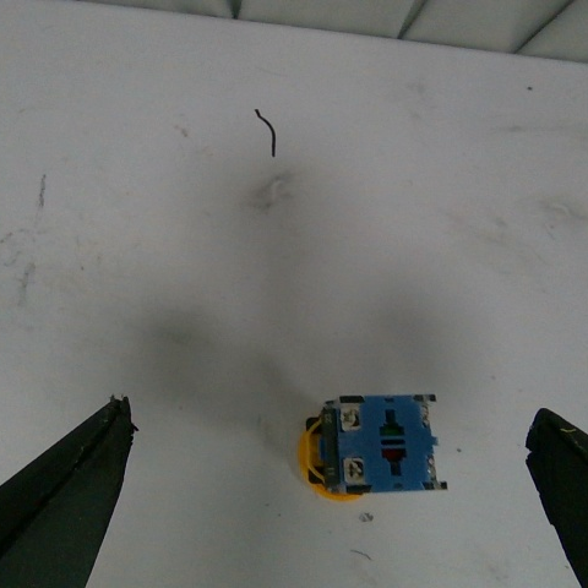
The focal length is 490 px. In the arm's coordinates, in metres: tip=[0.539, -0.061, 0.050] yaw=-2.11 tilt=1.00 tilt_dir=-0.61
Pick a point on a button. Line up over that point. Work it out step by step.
Button: pixel (379, 444)
Where the gripper would land: (261, 477)
Error right in the image ≈ 0.028 m
Error up in the image ≈ 0.002 m
Image right, in the arm's axes = (cos(yaw), sin(yaw)) = (cos(-2.11), sin(-2.11)) = (-0.513, -0.858)
Image up, in the arm's axes = (-sin(yaw), cos(yaw)) = (0.858, -0.513)
Move = error right · image right + error up · image up = 0.028 · (-0.513, -0.858) + 0.002 · (0.858, -0.513) = (-0.013, -0.025) m
New position = tip + move = (0.539, -0.061) + (-0.013, -0.025) = (0.526, -0.086) m
Length of the move = √((-0.013)² + (-0.025)²) = 0.028 m
Lined up before the move (within 0.02 m)? 0.028 ≥ 0.02, so no
